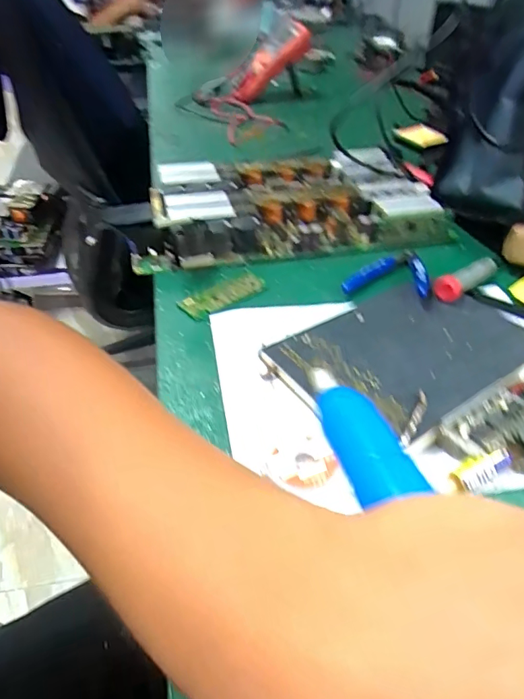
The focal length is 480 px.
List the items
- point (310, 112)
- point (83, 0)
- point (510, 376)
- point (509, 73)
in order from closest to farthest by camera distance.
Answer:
point (510, 376)
point (509, 73)
point (310, 112)
point (83, 0)

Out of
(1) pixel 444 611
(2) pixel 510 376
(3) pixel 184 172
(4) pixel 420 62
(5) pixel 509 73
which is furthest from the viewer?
(4) pixel 420 62

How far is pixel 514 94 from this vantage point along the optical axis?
495 millimetres

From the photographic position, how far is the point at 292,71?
103.5 centimetres

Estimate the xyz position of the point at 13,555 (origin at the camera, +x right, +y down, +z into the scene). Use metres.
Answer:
(-0.559, 0.464, 1.087)

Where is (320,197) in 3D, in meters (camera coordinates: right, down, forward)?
(0.068, -0.176, 0.561)

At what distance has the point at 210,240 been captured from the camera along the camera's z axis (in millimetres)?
507

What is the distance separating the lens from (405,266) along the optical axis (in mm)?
512

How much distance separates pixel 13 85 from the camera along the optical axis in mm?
1051

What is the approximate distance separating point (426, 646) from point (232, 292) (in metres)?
0.391

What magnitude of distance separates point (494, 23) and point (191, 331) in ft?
1.406

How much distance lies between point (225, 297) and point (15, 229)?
1.304m

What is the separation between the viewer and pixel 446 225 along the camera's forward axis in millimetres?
563

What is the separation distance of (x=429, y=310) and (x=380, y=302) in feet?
0.148

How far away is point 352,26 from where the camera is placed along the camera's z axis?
76.66 inches

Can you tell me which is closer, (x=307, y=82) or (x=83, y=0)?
(x=307, y=82)

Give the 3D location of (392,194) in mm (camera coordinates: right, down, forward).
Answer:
(156, -185, 578)

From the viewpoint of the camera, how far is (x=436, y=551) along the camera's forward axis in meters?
0.117

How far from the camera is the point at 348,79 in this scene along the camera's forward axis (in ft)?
3.838

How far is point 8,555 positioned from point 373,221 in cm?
106.8

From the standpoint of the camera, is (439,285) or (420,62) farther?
(420,62)

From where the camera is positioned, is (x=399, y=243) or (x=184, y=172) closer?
(x=399, y=243)

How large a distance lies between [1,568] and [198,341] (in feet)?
3.178
